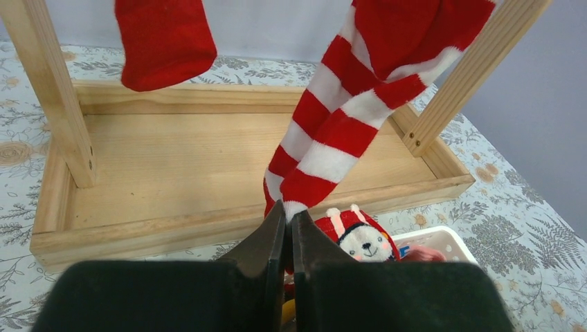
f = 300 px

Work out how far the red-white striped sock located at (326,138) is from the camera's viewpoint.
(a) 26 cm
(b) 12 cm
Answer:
(b)
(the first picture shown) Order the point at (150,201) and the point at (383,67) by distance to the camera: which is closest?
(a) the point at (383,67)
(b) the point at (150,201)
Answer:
(a)
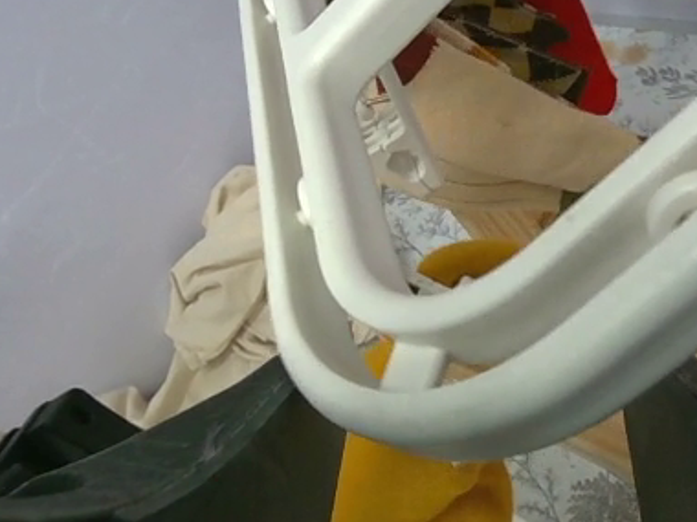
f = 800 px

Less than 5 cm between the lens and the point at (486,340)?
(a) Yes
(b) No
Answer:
(b)
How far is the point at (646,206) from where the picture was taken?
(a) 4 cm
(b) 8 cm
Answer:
(b)
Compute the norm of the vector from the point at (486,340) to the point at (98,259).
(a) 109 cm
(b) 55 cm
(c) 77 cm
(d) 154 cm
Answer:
(c)
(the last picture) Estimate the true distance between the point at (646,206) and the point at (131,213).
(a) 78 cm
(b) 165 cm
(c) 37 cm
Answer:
(a)
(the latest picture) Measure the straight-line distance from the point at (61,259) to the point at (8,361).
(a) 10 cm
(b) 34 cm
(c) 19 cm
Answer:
(a)
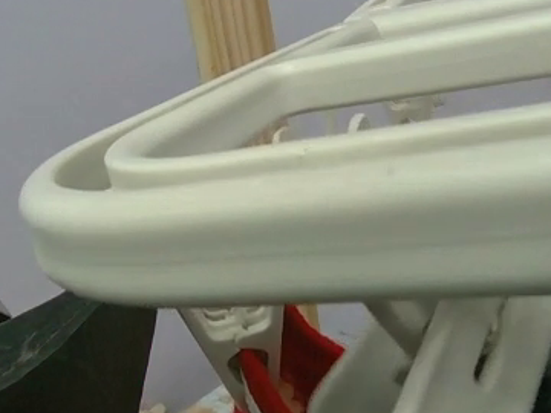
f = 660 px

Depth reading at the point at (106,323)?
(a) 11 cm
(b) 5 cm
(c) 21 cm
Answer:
(a)
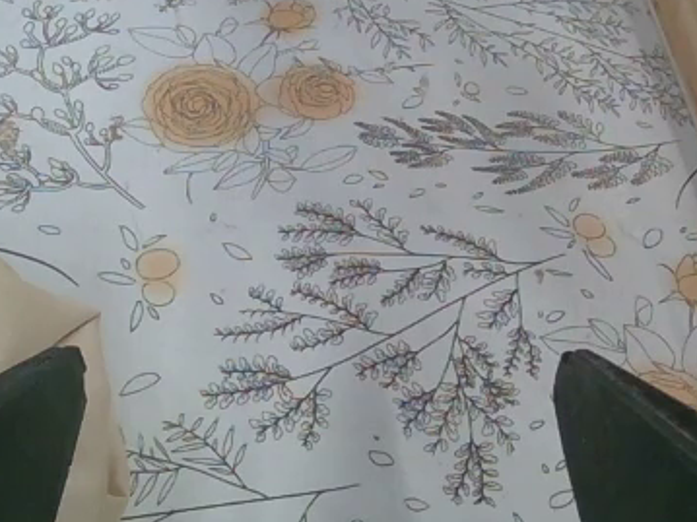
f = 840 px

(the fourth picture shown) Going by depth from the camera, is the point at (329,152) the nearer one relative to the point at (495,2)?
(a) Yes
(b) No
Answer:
(a)
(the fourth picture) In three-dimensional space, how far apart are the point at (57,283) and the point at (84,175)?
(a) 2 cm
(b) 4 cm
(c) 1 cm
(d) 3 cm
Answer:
(b)
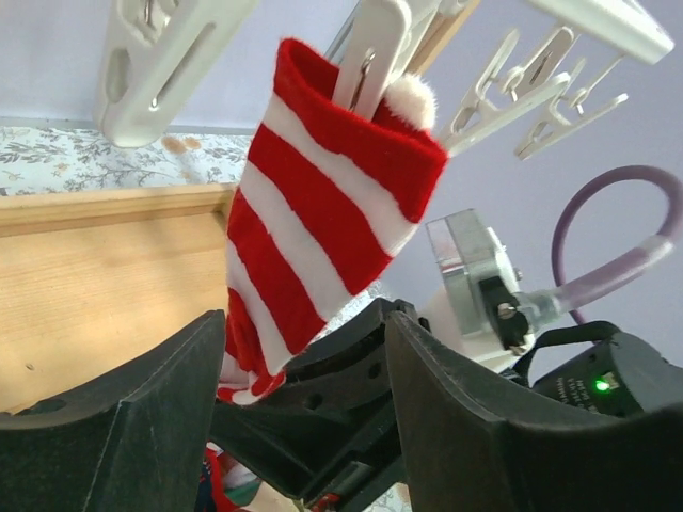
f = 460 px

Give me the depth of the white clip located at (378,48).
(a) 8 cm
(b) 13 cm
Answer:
(b)
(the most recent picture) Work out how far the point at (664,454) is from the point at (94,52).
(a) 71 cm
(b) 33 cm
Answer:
(a)
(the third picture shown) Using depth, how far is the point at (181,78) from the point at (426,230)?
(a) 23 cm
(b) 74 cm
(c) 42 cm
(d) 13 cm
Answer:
(b)
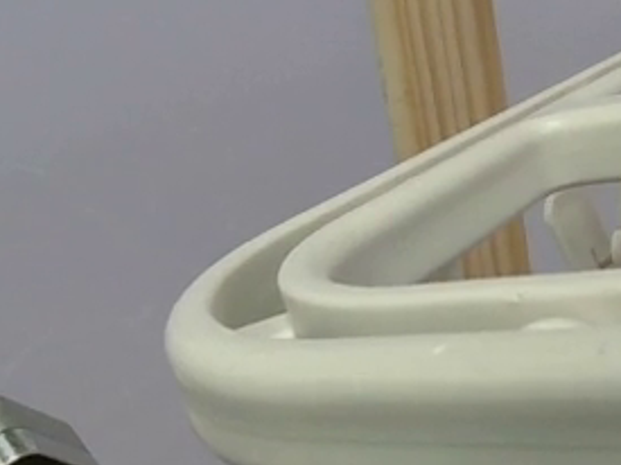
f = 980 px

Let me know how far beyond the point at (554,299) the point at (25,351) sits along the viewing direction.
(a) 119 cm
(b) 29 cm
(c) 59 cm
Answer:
(c)
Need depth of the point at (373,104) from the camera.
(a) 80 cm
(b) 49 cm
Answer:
(a)
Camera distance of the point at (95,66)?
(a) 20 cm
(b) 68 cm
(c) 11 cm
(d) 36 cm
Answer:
(b)
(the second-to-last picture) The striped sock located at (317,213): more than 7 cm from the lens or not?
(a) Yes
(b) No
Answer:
(a)
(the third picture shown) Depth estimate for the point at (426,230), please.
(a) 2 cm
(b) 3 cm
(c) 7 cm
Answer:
(c)
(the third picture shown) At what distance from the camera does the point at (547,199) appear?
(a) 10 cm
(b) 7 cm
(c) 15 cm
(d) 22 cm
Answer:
(b)
